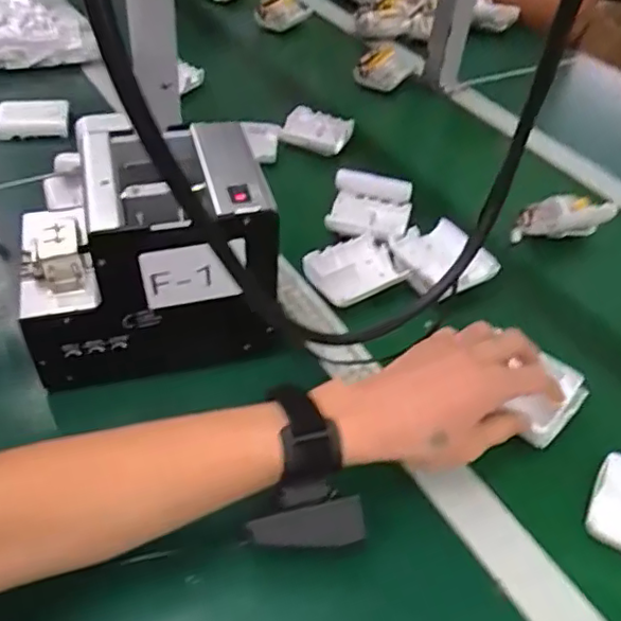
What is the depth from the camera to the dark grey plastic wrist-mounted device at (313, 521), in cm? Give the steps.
Edges: (252, 542), (364, 516)
True size across the view ≈ 6.9 cm
Size in the image = √((364 − 252)² + (542 − 516)²) = 115 px
Focal length ≈ 630 px
Depth = focal length × true size / size in the image = 630 × 6.9 / 115 = 37.8 cm
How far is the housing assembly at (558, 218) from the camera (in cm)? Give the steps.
Edges: (516, 220), (618, 211)
True size across the view ≈ 11.0 cm
Size in the image = √((618 − 516)² + (220 − 211)²) = 102 px
Depth = focal length × true size / size in the image = 630 × 11.0 / 102 = 67.9 cm
